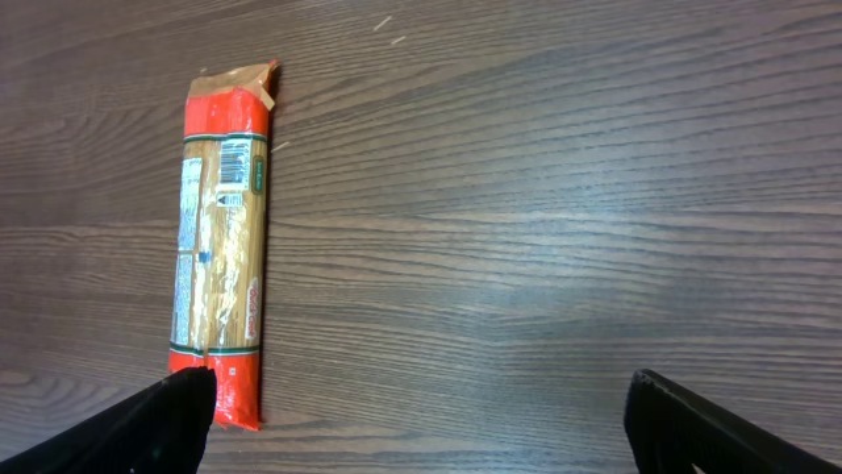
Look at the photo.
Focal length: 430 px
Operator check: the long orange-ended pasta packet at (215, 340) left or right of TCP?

left

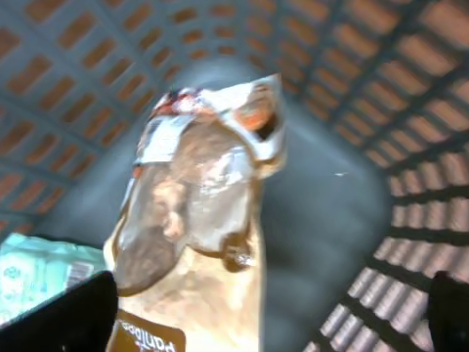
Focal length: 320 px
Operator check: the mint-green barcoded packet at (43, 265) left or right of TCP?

left

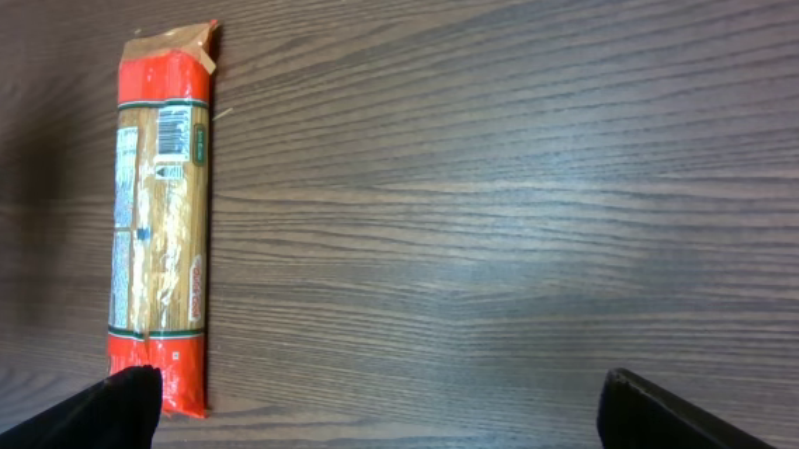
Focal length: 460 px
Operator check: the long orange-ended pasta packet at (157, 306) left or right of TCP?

left

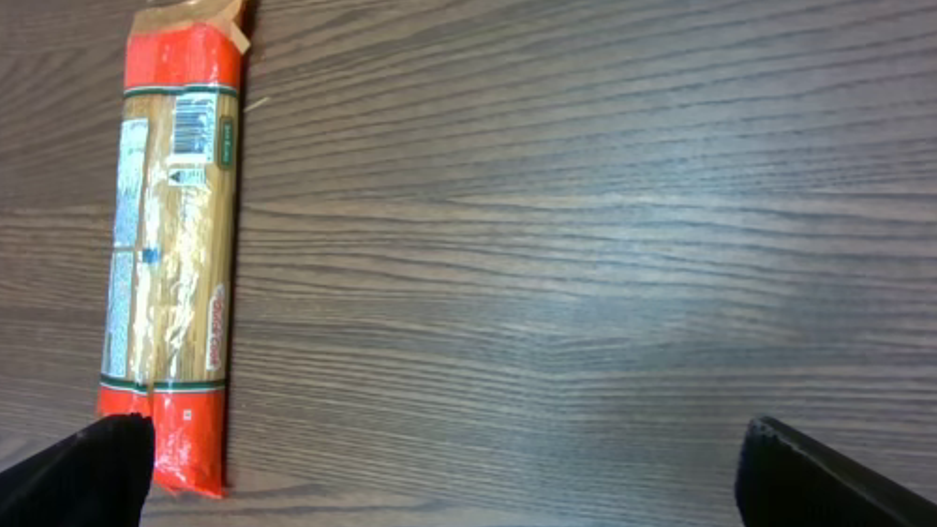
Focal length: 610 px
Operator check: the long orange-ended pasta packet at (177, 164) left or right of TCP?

left

